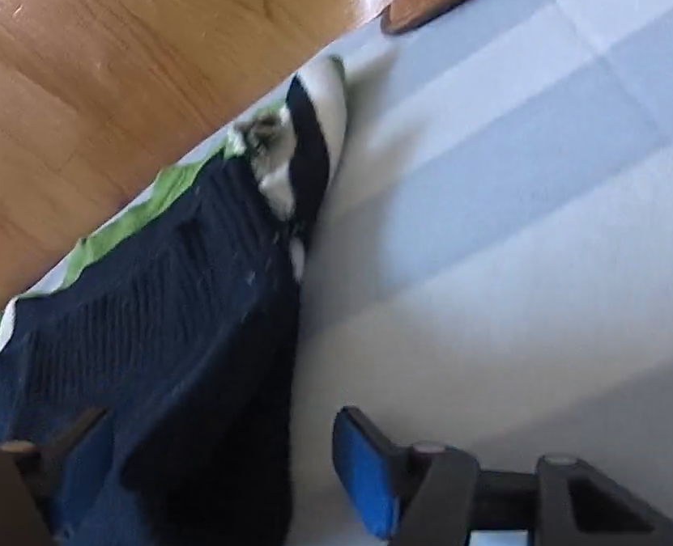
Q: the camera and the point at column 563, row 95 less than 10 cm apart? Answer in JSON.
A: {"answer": false}
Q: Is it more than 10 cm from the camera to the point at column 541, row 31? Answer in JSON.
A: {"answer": true}
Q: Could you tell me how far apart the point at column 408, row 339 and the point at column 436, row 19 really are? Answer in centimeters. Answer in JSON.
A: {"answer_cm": 22}
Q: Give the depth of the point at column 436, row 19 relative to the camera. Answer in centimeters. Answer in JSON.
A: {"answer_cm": 32}
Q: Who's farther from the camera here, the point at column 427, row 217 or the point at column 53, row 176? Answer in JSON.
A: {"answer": "point at column 53, row 176"}
